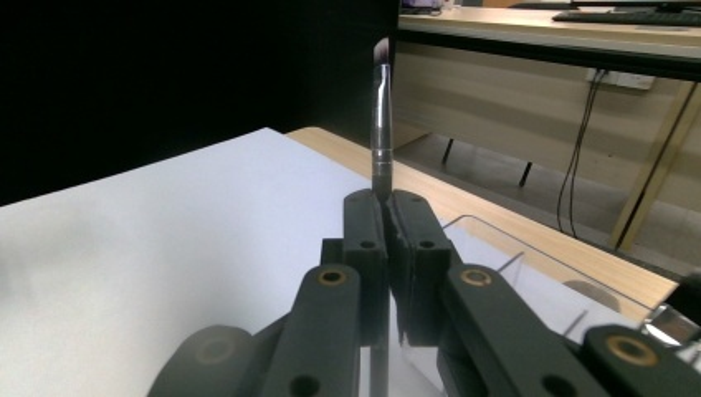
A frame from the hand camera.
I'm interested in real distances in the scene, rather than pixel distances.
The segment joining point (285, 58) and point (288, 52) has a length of 2.0 centimeters.
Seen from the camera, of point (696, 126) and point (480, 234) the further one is point (696, 126).
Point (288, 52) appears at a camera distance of 94.2 centimeters.
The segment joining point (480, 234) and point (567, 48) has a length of 71.1 centimeters.
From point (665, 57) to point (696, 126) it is 44.6 centimeters.
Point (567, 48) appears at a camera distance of 84.8 centimeters.
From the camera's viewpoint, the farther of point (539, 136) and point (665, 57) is point (539, 136).
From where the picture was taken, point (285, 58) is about 94.1 centimeters away.
